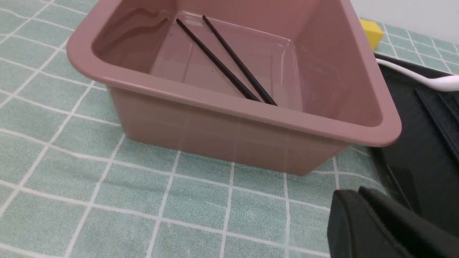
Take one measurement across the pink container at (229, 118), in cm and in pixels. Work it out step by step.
True size ≈ 20.3 cm
Edges: (107, 87), (387, 87)
Apparent size = 387 - 107 = 280 px
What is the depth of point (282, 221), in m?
0.25
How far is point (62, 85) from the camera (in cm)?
29.2
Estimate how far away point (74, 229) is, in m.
0.21
